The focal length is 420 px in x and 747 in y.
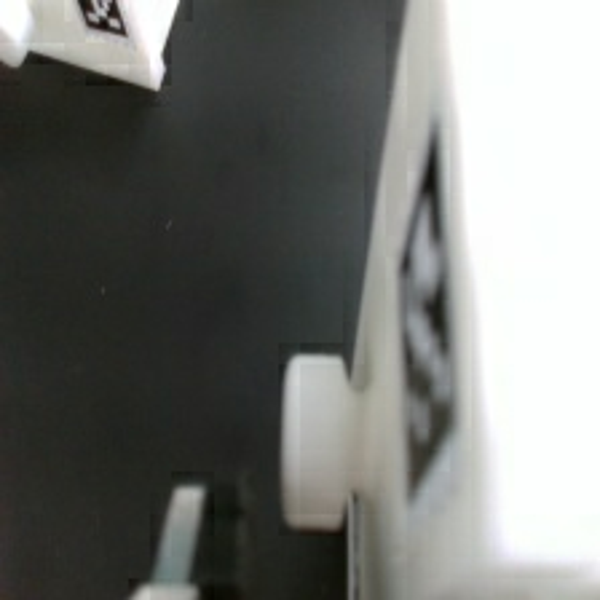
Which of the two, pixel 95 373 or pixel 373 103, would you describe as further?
pixel 373 103

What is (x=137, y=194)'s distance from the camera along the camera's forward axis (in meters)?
0.172

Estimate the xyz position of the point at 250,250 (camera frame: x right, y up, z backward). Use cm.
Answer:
(-2.1, 1.0, -16.1)

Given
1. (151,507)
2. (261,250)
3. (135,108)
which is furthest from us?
(135,108)

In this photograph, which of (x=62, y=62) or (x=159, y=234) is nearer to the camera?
(x=159, y=234)

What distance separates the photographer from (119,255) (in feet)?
0.539

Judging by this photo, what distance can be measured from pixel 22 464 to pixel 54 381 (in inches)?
0.72

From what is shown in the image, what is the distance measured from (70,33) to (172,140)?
0.170 ft

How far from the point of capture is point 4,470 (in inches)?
5.69

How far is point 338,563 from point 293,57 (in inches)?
4.72

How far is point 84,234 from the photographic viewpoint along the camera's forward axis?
6.62 inches

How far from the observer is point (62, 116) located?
0.185m

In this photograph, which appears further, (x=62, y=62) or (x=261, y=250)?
(x=62, y=62)

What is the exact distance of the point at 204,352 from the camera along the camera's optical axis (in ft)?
0.496

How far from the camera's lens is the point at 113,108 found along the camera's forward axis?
0.605 feet

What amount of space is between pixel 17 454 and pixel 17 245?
0.051m

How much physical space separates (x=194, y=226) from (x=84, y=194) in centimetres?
4.8

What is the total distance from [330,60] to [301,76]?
0.53 inches

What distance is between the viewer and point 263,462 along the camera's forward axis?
0.457 feet

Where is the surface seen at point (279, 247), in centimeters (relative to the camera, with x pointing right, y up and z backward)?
(-0.9, 1.0, -16.0)

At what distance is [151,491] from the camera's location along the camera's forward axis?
13.9 centimetres

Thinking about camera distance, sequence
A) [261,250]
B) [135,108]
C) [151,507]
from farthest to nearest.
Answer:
[135,108]
[261,250]
[151,507]

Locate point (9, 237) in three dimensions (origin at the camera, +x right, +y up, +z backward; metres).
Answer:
(-0.119, 0.013, -0.170)
